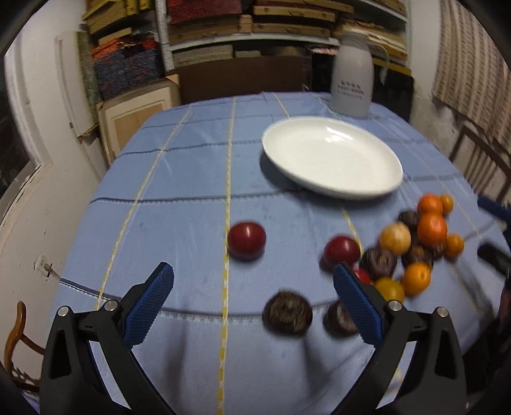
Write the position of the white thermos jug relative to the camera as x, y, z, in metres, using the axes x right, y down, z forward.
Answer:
(0.296, -0.406, 0.413)
